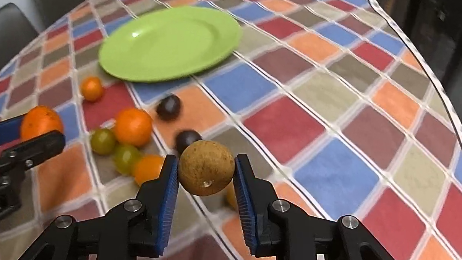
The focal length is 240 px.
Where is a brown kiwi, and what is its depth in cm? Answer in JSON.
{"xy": [205, 164], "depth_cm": 10.9}
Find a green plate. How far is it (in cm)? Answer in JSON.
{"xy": [169, 43], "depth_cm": 36.1}
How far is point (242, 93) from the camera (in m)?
0.269
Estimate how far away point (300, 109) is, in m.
0.242
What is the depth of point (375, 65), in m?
0.287
